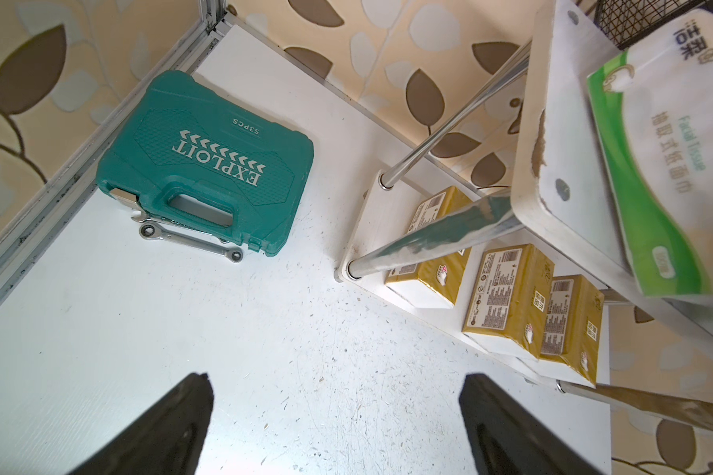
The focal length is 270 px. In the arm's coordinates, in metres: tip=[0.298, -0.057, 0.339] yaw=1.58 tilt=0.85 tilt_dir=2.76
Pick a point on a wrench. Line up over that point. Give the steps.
Wrench: pixel (152, 231)
Going straight down, the gripper lands at: (249, 340)
Error right in the picture ≈ -0.141 m
Error up in the picture ≈ 0.136 m
Picture right, in the arm's axes = (cos(yaw), sin(yaw)) = (cos(1.58), sin(1.58)) = (-0.009, 1.000)
Picture up, in the arm's axes = (-sin(yaw), cos(yaw)) = (-1.000, -0.009)
Move = error right * picture right + error up * picture up = -0.141 * (-0.009, 1.000) + 0.136 * (-1.000, -0.009) = (-0.135, -0.142) m
New position = tip + move = (0.298, -0.057) + (-0.135, -0.142) = (0.163, -0.199) m
Distance to move = sqrt((-0.135)^2 + (-0.142)^2) = 0.196 m
Lined up already (within 0.02 m)? 0.196 >= 0.02, so no
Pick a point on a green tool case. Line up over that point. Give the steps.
Green tool case: pixel (192, 145)
Going straight down, the gripper lands at: (249, 340)
Error right in the picture ≈ -0.102 m
Error up in the picture ≈ 0.241 m
Picture right, in the arm's axes = (cos(yaw), sin(yaw)) = (cos(1.58), sin(1.58)) = (-0.009, 1.000)
Picture up, in the arm's axes = (-sin(yaw), cos(yaw)) = (-1.000, -0.009)
Move = error right * picture right + error up * picture up = -0.102 * (-0.009, 1.000) + 0.241 * (-1.000, -0.009) = (-0.240, -0.104) m
New position = tip + move = (0.298, -0.057) + (-0.240, -0.104) = (0.058, -0.161) m
Distance to move = sqrt((-0.240)^2 + (-0.104)^2) = 0.262 m
Lined up already (within 0.02 m)? 0.262 >= 0.02, so no
